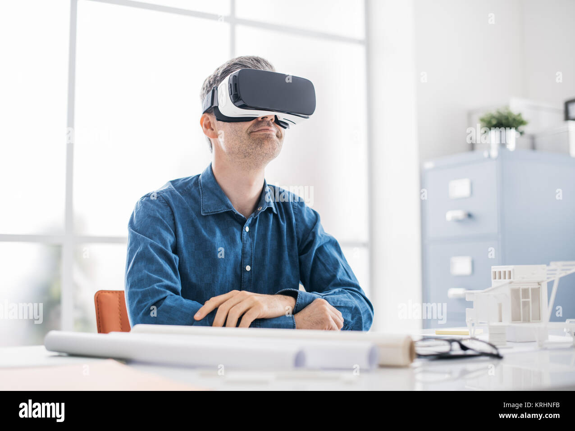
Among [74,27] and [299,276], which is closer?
[299,276]

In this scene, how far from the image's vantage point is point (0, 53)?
2.79 metres

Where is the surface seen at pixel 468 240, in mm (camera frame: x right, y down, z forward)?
(977, 136, 2973)

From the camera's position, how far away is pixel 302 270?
1.54m

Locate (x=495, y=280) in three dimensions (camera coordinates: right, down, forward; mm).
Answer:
(366, 114, 970)

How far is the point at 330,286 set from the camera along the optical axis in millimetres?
1442

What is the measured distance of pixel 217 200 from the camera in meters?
1.47

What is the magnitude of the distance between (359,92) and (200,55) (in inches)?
45.5

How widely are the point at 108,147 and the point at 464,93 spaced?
88.6 inches

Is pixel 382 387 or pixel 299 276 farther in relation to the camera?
pixel 299 276

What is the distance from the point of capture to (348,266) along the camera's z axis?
156 centimetres

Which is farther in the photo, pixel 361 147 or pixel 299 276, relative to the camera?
pixel 361 147

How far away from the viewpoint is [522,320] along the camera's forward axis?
0.94m

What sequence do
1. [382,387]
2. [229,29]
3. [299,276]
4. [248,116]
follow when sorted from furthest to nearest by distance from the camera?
[229,29] → [299,276] → [248,116] → [382,387]

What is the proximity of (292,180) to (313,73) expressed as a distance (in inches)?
29.9

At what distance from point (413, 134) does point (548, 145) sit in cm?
78

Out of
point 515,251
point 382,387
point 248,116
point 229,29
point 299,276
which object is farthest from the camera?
point 229,29

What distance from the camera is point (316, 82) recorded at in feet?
12.2

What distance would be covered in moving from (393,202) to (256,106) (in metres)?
2.48

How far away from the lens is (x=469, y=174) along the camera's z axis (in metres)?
2.97

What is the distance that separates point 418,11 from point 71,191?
7.70 ft

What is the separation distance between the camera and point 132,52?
10.1 ft

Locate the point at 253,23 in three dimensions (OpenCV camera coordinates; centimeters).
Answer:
(-21, -120, 345)
